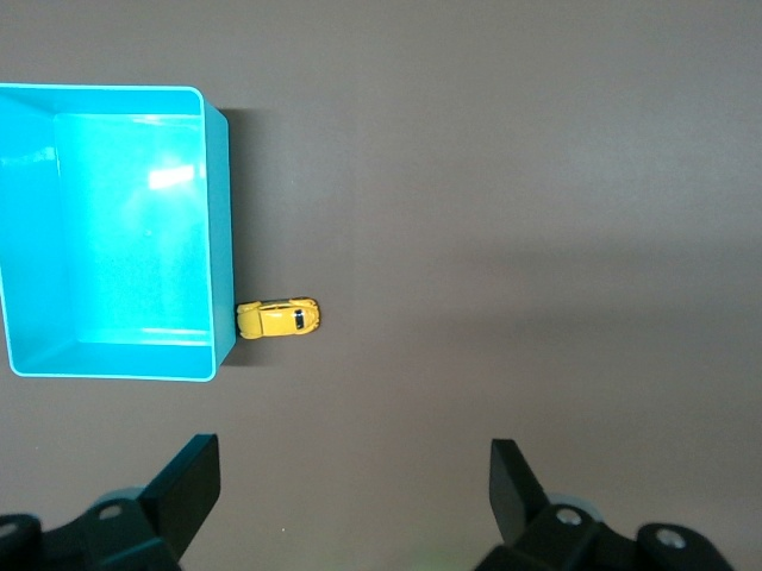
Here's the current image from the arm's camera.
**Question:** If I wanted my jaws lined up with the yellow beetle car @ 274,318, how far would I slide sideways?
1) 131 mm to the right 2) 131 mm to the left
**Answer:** 2) 131 mm to the left

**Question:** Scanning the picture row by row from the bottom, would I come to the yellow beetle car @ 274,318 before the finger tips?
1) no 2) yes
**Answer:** 1) no

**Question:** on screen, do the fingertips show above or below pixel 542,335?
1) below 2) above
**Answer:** 1) below

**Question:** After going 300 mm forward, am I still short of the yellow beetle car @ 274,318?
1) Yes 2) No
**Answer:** 1) Yes

